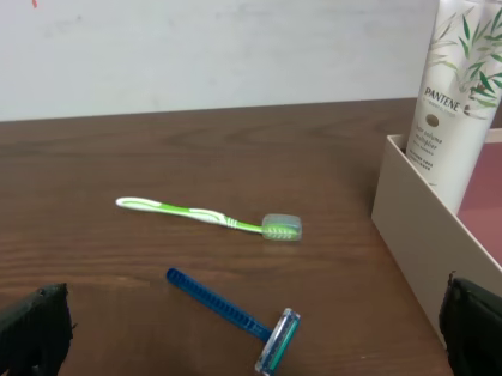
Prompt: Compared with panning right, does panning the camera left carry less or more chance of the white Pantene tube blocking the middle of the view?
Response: Less.

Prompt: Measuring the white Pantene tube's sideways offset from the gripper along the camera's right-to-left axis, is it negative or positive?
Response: Negative.

